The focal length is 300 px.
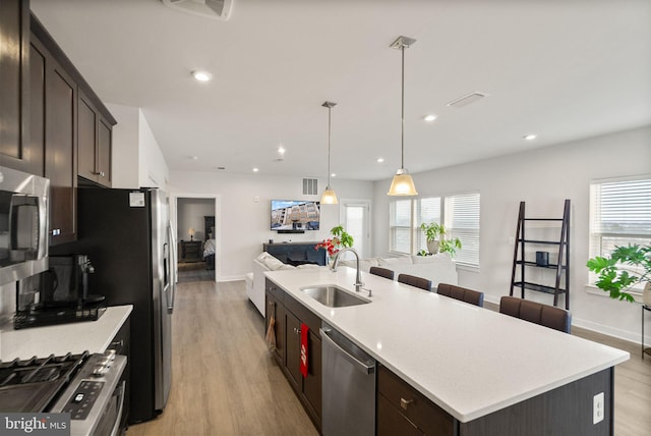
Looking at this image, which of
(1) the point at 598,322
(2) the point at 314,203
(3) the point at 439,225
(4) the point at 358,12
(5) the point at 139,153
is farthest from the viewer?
(2) the point at 314,203

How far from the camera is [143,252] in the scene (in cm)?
219

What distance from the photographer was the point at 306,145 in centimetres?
456

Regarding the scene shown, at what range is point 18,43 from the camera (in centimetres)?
115

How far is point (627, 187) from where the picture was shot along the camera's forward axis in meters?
3.74

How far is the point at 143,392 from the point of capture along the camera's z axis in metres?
2.21

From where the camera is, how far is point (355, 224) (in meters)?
8.77

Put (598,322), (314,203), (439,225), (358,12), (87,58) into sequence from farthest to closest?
(314,203) > (439,225) > (598,322) > (87,58) > (358,12)

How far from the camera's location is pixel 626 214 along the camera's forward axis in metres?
3.77

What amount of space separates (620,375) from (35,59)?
16.5 ft

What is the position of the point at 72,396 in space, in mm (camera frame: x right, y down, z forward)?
(-935, 660, 1110)

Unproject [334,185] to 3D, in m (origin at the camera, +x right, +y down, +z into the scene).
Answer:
(0.24, -0.91, 8.50)

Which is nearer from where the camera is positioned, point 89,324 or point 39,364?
point 39,364

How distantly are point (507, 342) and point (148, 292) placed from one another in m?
2.33

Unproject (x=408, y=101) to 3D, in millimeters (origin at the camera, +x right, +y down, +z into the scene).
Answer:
(783, -1100, 2836)

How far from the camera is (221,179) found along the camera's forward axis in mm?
7102

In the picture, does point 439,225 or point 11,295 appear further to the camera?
point 439,225

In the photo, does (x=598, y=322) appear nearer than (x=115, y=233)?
No

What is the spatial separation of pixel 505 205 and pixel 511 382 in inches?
187

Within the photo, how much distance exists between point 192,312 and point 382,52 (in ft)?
14.8

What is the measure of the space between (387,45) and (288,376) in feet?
9.01

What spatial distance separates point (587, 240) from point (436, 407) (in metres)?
4.40

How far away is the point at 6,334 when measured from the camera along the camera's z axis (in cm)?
168
